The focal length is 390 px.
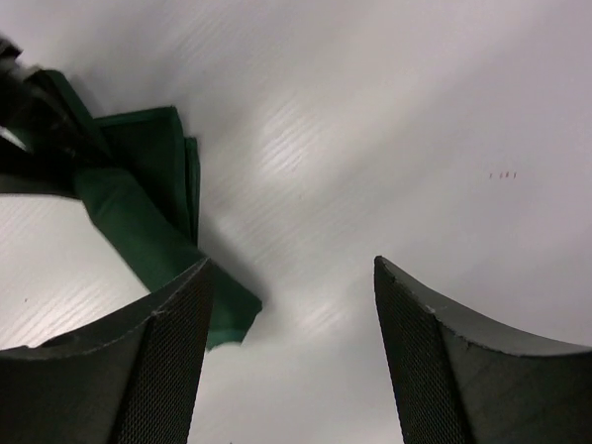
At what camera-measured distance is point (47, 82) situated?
0.758 feet

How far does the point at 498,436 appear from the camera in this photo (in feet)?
0.207

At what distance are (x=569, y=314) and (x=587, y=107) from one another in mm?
110

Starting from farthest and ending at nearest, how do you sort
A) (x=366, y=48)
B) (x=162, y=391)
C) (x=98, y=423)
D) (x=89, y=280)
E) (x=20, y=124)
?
(x=89, y=280)
(x=366, y=48)
(x=20, y=124)
(x=162, y=391)
(x=98, y=423)

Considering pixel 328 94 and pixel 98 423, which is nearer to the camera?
pixel 98 423

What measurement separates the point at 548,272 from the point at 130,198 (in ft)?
0.818

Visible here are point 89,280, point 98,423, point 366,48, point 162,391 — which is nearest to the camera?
point 98,423

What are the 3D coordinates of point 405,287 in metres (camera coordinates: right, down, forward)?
(0.033, 0.020, 0.118)

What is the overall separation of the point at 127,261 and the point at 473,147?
0.723 ft

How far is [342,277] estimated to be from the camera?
0.236 m

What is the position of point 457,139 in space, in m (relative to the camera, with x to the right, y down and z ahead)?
(0.092, -0.047, 0.218)

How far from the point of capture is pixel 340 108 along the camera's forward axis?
0.774ft

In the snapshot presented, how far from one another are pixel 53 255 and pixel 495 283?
307 mm

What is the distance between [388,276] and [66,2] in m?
0.318

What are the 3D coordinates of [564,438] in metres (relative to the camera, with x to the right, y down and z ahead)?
(0.035, 0.028, 0.050)

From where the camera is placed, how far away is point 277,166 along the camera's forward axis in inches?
9.72

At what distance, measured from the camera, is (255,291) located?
25.1 cm

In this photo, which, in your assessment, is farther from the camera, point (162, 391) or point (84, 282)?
point (84, 282)

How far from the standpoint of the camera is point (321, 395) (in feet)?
0.789

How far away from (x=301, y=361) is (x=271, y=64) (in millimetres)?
189

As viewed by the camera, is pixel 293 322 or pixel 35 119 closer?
pixel 35 119

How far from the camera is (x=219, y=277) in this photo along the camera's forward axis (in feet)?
0.795

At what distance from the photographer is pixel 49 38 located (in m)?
0.294
